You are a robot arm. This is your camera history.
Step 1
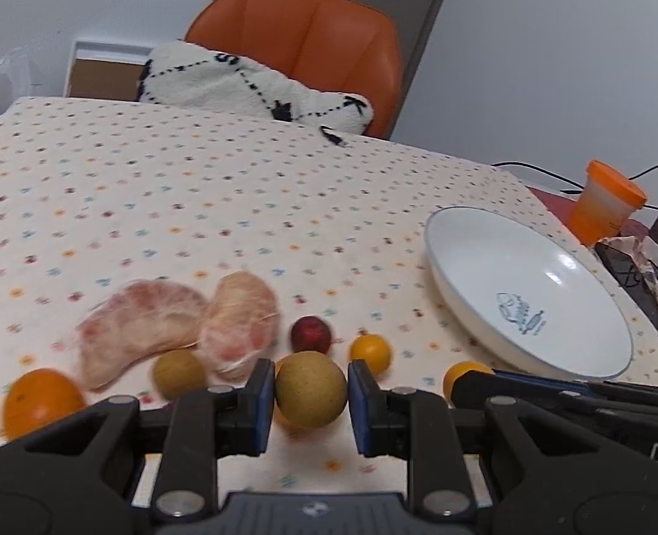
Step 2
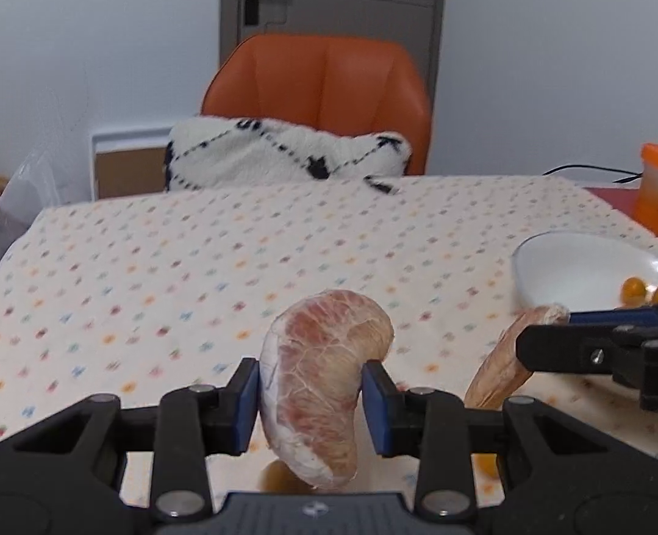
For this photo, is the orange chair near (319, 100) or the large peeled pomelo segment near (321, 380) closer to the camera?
large peeled pomelo segment
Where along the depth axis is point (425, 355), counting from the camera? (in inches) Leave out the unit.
11.0
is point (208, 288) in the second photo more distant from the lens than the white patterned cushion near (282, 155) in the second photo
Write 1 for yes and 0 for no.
0
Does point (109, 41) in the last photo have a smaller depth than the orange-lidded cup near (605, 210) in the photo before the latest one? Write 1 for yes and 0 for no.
0
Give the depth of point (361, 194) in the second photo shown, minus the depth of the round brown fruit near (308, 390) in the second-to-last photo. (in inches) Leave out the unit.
14.5
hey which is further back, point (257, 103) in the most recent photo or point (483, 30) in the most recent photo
point (483, 30) in the most recent photo
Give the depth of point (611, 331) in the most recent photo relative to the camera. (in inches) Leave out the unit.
5.2
